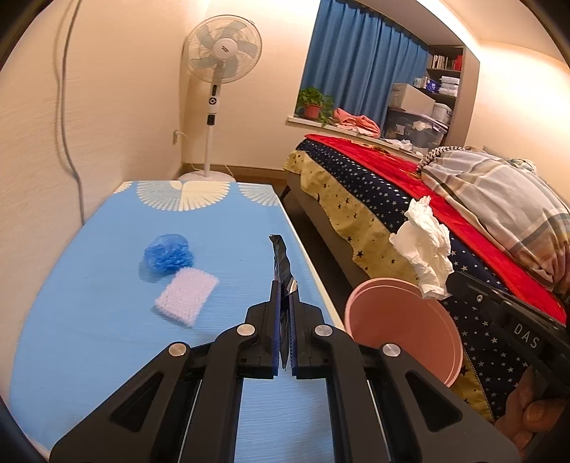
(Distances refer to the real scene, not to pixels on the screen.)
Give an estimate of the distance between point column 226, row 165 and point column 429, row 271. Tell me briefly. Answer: About 1579 mm apart.
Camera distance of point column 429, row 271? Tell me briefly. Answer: That's 149 mm.
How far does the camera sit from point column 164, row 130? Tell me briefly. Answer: 879 mm.
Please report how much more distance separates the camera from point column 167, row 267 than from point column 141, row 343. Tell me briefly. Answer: Point column 167, row 267 sits 90 mm further back.
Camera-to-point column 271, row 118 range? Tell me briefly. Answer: I'd estimate 1430 mm.
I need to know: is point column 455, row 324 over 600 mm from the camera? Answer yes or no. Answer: no
